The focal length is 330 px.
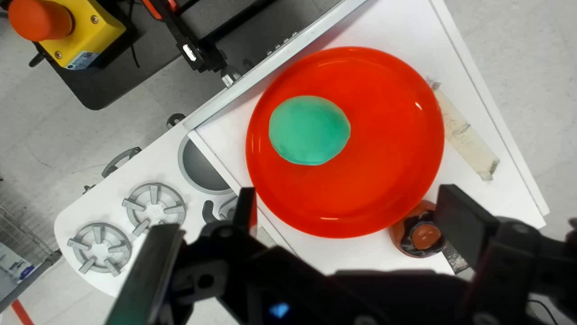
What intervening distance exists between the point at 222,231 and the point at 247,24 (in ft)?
3.30

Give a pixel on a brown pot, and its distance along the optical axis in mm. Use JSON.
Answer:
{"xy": [423, 237], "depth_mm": 329}

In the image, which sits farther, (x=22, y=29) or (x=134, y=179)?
(x=134, y=179)

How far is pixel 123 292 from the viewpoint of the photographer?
0.09 m

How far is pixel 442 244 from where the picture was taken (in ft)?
1.09

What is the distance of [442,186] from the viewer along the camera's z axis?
6.16 inches

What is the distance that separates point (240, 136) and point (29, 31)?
20.8 centimetres

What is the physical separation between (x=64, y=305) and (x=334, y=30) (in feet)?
5.37

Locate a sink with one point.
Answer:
(205, 167)

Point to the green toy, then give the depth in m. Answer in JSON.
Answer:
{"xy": [309, 130], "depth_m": 0.261}

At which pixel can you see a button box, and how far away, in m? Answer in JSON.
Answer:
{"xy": [105, 34], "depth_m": 0.343}

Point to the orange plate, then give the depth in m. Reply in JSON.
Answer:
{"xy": [382, 180], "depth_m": 0.331}

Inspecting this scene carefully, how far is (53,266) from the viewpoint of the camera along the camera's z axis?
1.33m

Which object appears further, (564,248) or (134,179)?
(134,179)

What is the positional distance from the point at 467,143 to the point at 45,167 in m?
1.37

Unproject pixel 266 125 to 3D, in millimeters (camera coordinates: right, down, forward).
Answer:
(-20, -34, 309)

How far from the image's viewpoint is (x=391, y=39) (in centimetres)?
29.4

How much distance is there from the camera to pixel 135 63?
39.9cm

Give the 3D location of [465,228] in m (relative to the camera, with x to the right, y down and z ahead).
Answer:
(0.073, 0.027, 0.136)

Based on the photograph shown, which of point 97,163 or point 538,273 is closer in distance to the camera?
point 538,273

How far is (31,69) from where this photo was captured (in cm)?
108.7

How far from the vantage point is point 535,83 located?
1.10m
